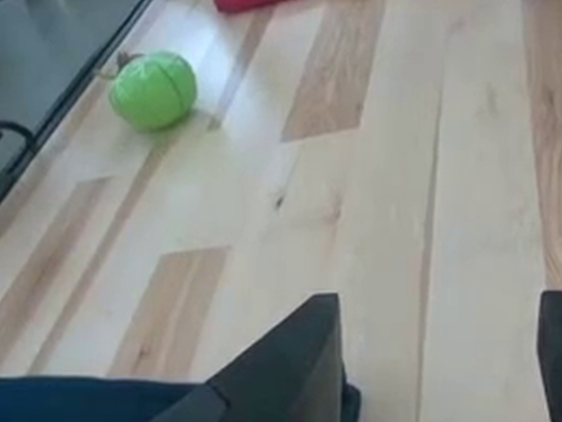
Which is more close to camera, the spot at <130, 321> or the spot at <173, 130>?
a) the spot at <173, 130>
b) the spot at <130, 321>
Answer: b)
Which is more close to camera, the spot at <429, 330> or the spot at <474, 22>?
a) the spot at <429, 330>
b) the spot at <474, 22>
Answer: a)
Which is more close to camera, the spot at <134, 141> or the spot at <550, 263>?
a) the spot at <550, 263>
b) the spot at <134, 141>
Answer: a)
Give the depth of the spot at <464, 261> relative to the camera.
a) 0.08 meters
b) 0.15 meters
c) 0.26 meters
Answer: c)
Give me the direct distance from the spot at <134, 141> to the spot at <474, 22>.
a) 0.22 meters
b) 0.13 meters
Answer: a)
